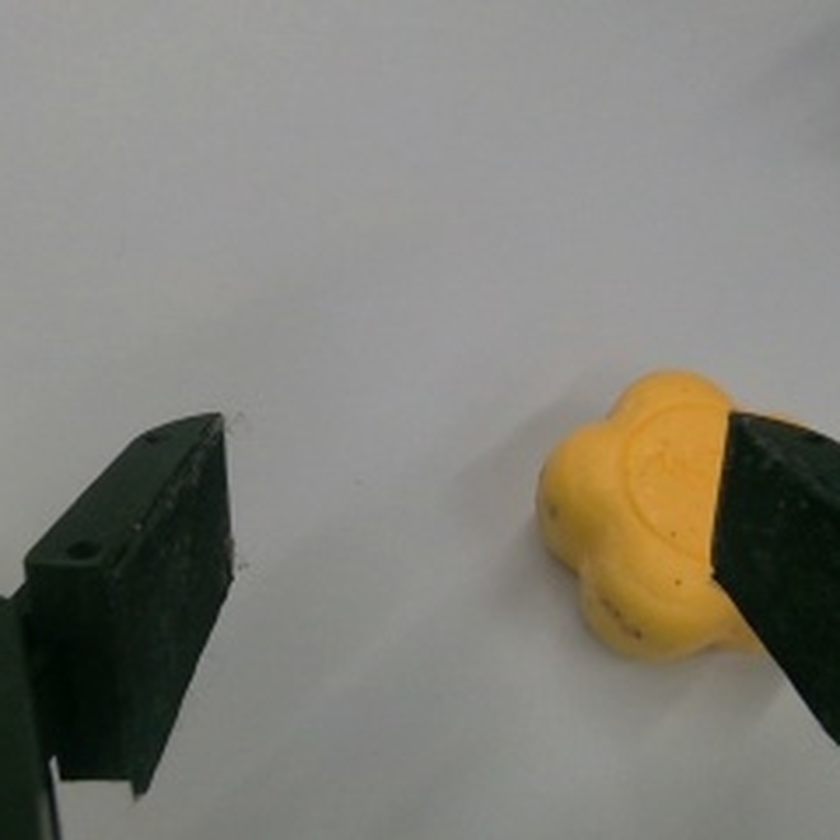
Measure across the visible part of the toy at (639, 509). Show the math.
Actual size: about 5.9 cm
Opposite edges: (626, 390), (657, 657)
Size in the image = sqrt((657 - 626)^2 + (657 - 390)^2) = 269 px
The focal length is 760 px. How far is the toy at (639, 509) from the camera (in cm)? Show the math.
Distance from the camera = focal length * actual size / size in the image = 760 * 5.9 / 269 = 16.7 cm
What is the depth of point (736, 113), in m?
0.282
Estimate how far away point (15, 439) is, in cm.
20.2
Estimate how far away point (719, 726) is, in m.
0.165
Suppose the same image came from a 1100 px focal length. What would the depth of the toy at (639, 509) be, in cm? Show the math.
Distance from the camera = focal length * actual size / size in the image = 1100 * 5.9 / 269 = 24.1 cm
